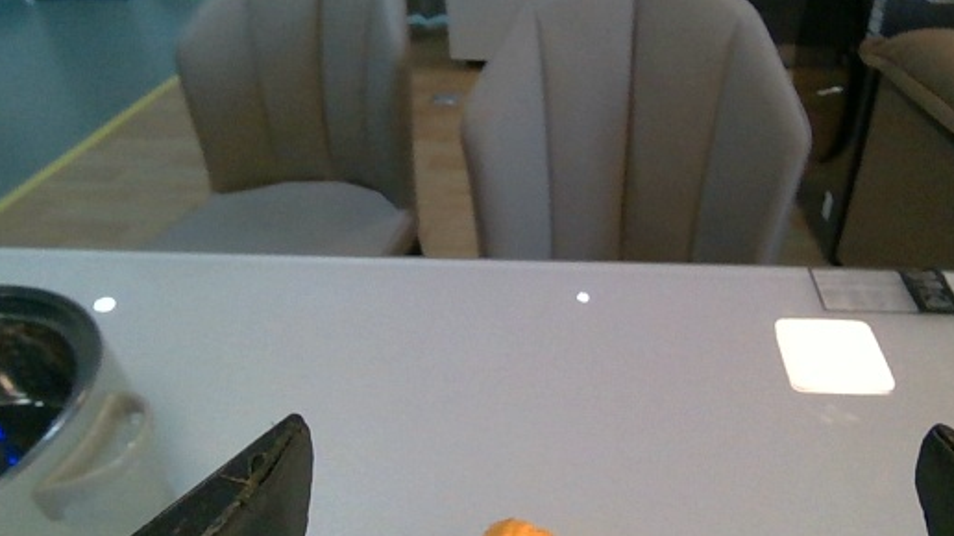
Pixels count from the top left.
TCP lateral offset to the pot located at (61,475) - 25.2 cm left
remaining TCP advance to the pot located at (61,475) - 18.8 cm
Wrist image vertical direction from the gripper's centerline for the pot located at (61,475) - Down
